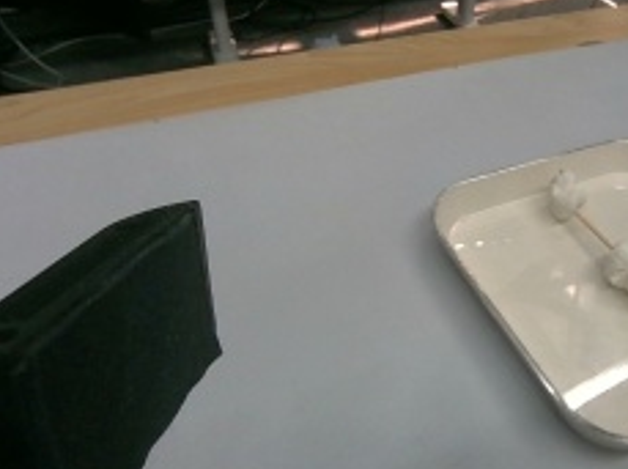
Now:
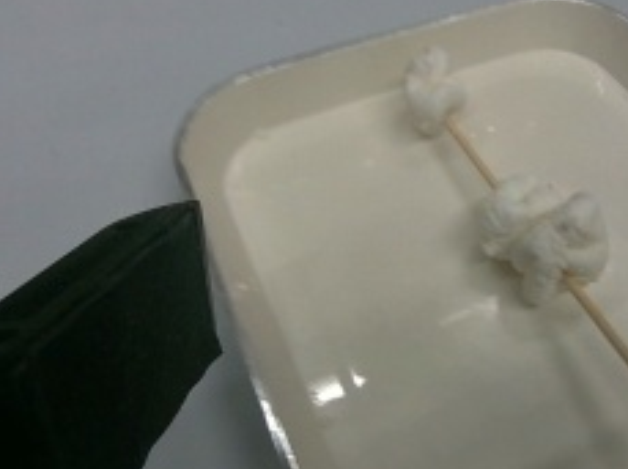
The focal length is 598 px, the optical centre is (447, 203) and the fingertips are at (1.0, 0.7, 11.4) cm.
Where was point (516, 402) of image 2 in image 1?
out of view
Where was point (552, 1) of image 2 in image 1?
out of view
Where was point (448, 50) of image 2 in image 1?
[574, 171]
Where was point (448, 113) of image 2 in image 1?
[577, 207]
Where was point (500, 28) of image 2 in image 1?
[601, 158]
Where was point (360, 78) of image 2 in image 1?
[518, 186]
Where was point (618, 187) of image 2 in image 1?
out of view
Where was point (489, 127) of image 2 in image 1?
[600, 216]
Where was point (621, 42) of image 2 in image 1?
out of view
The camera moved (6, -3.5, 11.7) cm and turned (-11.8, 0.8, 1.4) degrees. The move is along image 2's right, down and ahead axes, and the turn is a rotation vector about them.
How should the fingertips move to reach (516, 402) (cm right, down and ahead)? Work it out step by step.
Match in image 1: out of view, so can't triangulate
Estimated depth ≈ 13.6 cm
Right of the camera = (x − centre x) × depth / focal length = (516 − 447) × 13.6 / 598 = 1.6 cm
Down from the camera = (y − centre y) × depth / focal length = (402 − 203) × 13.6 / 598 = 4.5 cm
Offset = (right, down, depth) − fingertips = (1.6, 4.5, 13.6) − (1.0, 0.7, 11.4) = (0.6, 3.8, 2.2) cm
If I closed now, would that point be between the fingertips? no
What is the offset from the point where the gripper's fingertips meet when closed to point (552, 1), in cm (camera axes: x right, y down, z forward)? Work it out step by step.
Match in image 1: out of view, so can't triangulate
Estimated depth ≈ 20.8 cm
Right of the camera = (x − centre x) × depth / focal length = (552 − 447) × 20.8 / 598 = 3.7 cm
Down from the camera = (y − centre y) × depth / focal length = (1 − 203) × 20.8 / 598 = -7.0 cm
Offset = (right, down, depth) − fingertips = (3.7, -7.0, 20.8) − (1.0, 0.7, 11.4) = (2.7, -7.7, 9.4) cm
If I closed now, would that point be between the fingertips? no
